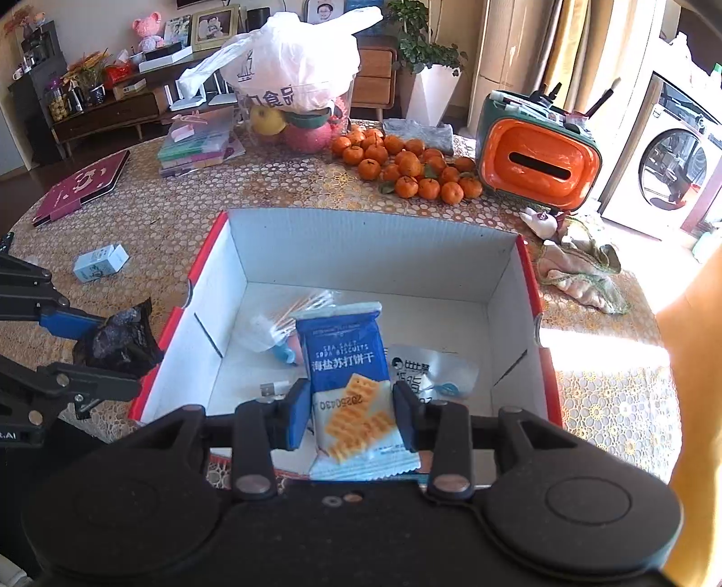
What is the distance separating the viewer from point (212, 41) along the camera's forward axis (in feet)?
4.510

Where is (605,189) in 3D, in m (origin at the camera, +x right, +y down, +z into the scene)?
(1.228, -0.577, 1.223)

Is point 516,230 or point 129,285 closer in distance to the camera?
point 129,285

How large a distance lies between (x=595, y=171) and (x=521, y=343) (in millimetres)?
339

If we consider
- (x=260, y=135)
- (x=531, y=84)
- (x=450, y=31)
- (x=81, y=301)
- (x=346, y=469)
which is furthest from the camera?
(x=450, y=31)

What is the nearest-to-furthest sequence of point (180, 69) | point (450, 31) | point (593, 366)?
point (593, 366), point (450, 31), point (180, 69)

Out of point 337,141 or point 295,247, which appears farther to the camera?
point 337,141

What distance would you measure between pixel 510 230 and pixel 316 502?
1.554 feet

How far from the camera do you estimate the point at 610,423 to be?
0.271 metres

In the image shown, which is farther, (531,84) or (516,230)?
(531,84)

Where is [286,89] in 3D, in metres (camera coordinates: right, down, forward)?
(-0.099, -0.326, 0.418)

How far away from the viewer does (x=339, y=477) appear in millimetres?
125

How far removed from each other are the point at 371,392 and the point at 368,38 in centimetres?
183.0

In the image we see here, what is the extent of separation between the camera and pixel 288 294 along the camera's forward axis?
36.2 cm

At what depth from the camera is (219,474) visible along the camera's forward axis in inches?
9.92

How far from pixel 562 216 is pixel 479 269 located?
0.855ft

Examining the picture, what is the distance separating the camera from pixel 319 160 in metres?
0.531

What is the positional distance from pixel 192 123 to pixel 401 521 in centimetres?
70.8

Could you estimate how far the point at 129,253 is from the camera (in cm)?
41.1

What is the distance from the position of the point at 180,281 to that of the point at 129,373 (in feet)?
0.877

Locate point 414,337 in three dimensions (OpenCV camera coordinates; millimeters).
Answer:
(62, 29, 333)

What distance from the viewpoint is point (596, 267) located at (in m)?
0.341

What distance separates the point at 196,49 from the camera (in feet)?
4.595
